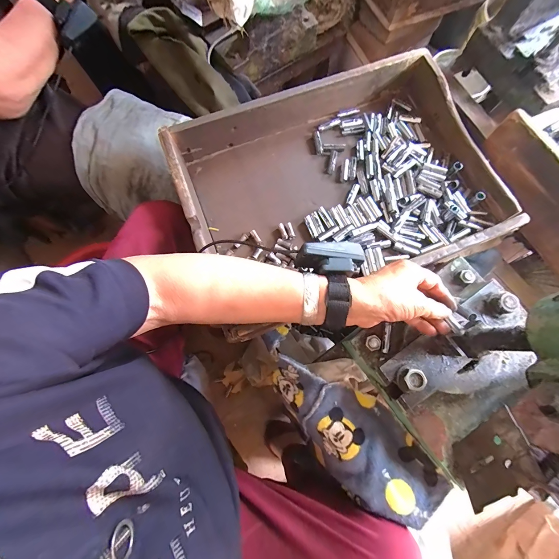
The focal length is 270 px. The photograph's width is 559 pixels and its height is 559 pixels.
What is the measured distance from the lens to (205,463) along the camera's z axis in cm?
28.0

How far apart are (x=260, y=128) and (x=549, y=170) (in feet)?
1.475

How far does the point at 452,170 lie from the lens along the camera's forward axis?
42.1 centimetres

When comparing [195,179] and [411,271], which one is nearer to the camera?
[411,271]

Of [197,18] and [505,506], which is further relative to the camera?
[505,506]

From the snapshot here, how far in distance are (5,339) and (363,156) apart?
0.493 meters

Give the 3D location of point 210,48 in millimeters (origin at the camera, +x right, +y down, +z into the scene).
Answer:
(-143, -476, 554)

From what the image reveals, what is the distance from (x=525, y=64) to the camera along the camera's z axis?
516mm

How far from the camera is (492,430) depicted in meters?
0.168

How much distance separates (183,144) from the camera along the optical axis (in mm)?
423

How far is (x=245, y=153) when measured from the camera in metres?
0.467

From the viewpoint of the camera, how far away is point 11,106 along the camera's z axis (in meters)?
0.408

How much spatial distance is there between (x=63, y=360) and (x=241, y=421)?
2.236ft

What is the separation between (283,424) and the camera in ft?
2.395

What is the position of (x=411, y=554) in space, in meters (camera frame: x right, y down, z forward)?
(0.150, 0.314, 0.306)

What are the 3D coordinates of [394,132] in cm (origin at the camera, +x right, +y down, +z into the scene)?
(19.2, -24.6, 45.0)

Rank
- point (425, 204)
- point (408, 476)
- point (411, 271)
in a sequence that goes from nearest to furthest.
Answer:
point (411, 271)
point (408, 476)
point (425, 204)

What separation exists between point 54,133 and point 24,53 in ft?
0.348

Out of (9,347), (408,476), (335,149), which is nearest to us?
(9,347)

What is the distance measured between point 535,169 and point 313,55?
1.725ft

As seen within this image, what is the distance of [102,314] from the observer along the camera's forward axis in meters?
0.204

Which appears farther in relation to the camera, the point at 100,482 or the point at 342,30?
the point at 342,30

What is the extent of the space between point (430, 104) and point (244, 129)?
1.042 ft
